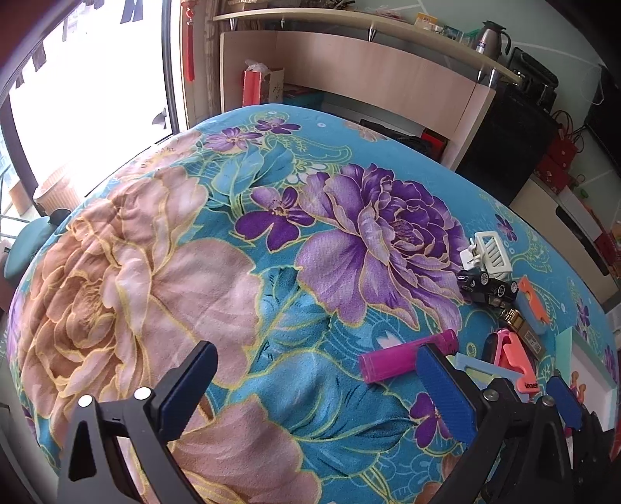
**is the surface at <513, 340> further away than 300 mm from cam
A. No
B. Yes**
A.

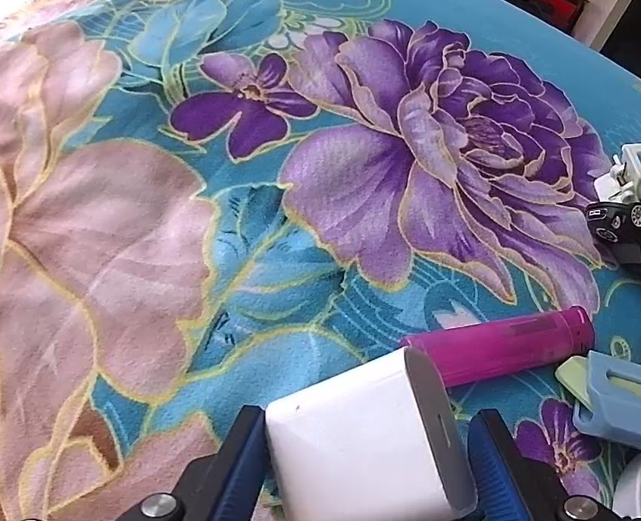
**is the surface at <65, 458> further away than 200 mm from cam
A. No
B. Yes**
A.

